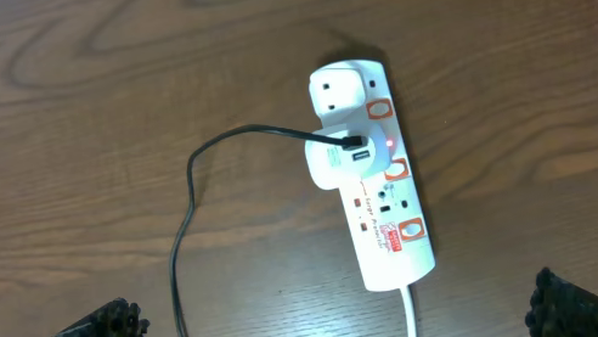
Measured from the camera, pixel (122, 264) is 44.2 centimeters away.
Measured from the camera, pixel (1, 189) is 48.2 centimeters away.
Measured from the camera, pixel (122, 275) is 44.3 centimeters away.
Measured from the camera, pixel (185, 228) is 42.0 centimeters away.
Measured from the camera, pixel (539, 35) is 33.4 centimeters away.
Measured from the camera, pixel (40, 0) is 46.0 centimeters away.
